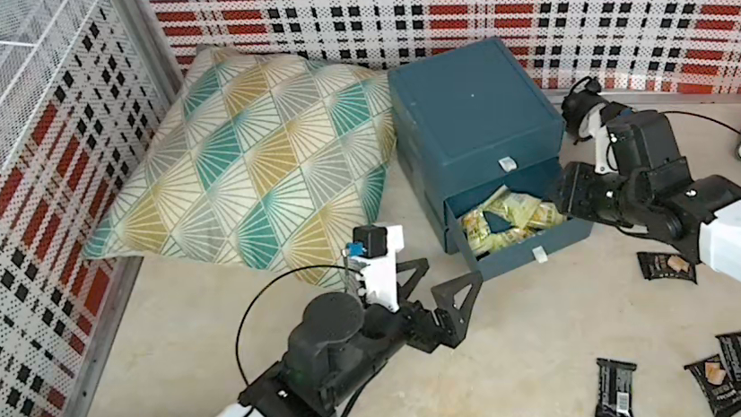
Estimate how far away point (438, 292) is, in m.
0.688
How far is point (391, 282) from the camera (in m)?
0.698
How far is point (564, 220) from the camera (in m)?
0.955
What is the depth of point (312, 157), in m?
0.955
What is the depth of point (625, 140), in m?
0.689
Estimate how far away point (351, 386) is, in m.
0.662
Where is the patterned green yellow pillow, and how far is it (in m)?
(280, 163), 0.946 m
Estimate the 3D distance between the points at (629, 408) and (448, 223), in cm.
34.5
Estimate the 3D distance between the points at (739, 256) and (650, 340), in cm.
39.4
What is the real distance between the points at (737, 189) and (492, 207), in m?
0.400
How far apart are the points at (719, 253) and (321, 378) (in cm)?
38.7
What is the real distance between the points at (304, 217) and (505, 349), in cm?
33.6
